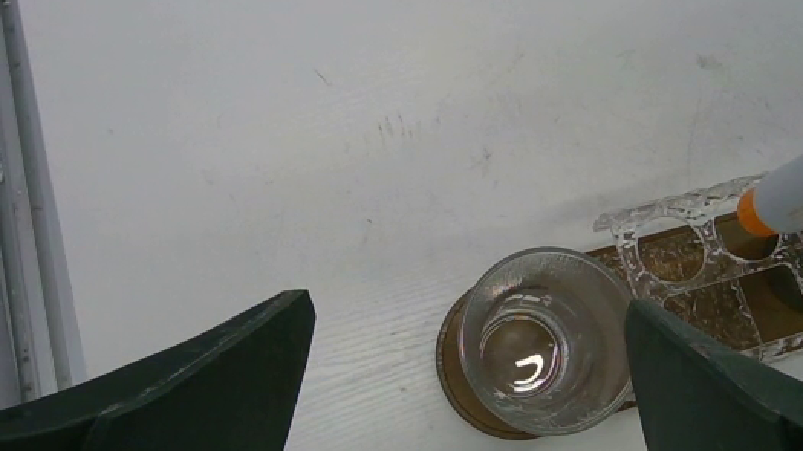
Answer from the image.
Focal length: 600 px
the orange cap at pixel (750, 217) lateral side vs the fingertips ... right
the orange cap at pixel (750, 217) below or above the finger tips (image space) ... above
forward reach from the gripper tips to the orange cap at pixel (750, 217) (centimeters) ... 10.4
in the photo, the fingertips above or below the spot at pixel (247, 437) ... above
